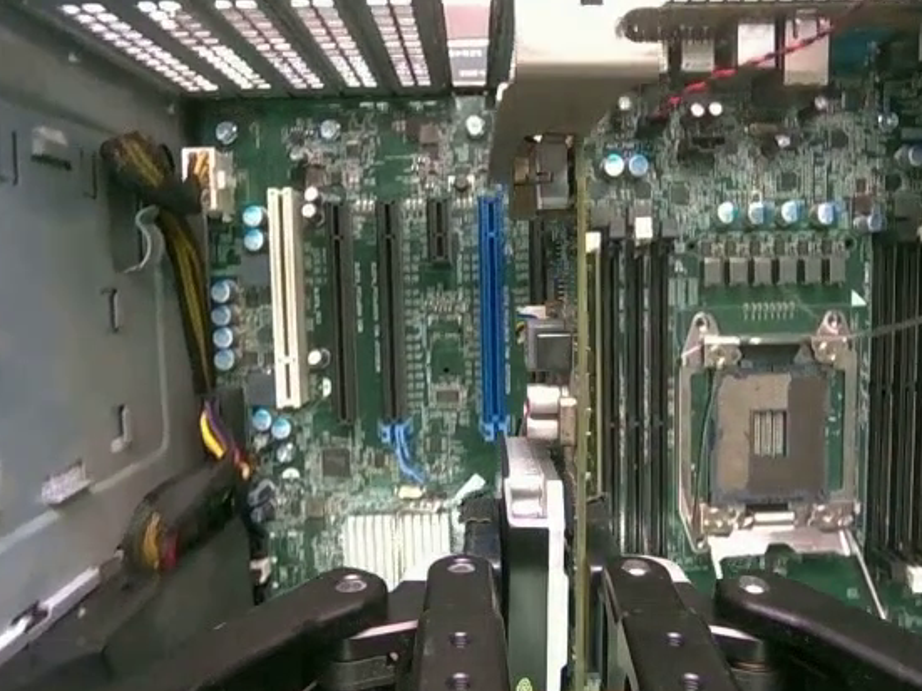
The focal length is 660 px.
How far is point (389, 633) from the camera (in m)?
0.096
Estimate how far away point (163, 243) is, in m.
0.229
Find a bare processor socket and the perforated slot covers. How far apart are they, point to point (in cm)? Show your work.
Bare processor socket: at (765, 437), depth ≈ 27.7 cm
Perforated slot covers: at (281, 37), depth ≈ 19.8 cm
Difference across the image ≈ 22.4 cm
Depth difference = 27.7 − 19.8 = 7.9 cm
Total distance = √(difference across the image² + depth difference²) = √(22.4² + 7.9²) = 23.8 cm
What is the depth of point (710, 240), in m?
0.272
